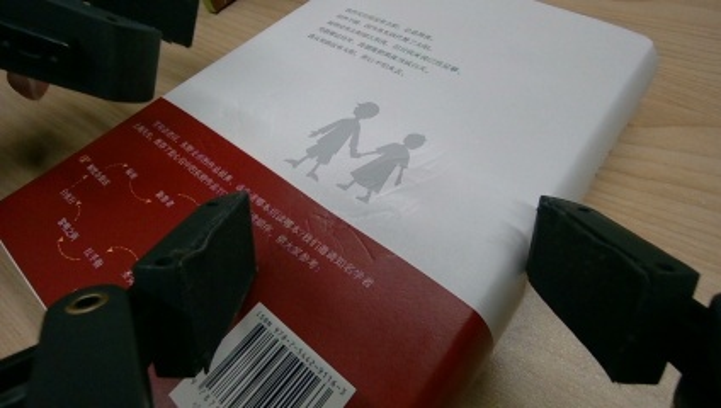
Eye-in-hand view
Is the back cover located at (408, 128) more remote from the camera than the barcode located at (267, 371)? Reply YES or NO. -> YES
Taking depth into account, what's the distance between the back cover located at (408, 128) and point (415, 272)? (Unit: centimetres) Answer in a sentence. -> The Euclidean distance from the back cover located at (408, 128) to point (415, 272) measures 5.0 cm.
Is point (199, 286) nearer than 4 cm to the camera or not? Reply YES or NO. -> NO
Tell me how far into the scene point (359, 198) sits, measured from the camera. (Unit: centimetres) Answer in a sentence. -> From the lens, point (359, 198) is about 10.1 cm away.
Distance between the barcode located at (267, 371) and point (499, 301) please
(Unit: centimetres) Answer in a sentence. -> The distance separating the barcode located at (267, 371) and point (499, 301) is roughly 5.5 cm.
